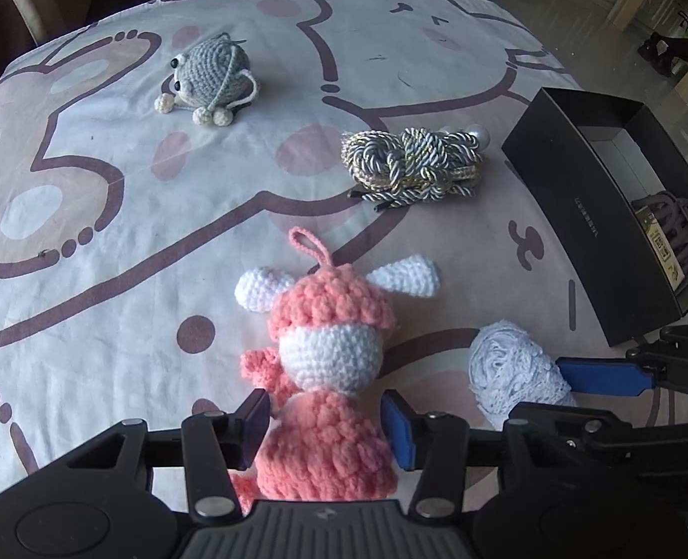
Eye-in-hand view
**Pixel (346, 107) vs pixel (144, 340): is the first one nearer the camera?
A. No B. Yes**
A

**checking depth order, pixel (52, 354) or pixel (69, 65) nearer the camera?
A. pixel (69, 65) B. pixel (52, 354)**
B

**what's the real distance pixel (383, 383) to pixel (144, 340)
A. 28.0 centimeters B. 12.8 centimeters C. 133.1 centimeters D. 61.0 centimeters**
B

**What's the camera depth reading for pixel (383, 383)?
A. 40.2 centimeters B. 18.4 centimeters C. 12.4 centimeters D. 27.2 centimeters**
B

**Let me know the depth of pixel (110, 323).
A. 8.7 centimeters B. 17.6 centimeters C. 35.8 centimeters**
B

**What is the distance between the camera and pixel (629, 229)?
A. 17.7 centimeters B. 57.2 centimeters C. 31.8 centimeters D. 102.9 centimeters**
A

